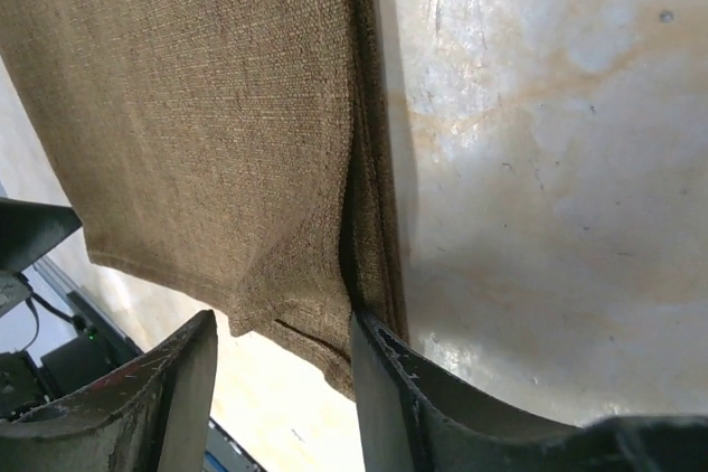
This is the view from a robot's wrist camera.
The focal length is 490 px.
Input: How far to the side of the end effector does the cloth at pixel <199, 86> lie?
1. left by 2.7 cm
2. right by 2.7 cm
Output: 1
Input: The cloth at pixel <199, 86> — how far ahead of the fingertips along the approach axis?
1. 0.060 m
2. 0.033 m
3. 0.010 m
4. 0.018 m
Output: 1
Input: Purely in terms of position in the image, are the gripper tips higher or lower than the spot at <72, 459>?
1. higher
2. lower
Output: 1
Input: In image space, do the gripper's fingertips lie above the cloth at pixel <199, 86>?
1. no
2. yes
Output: 1
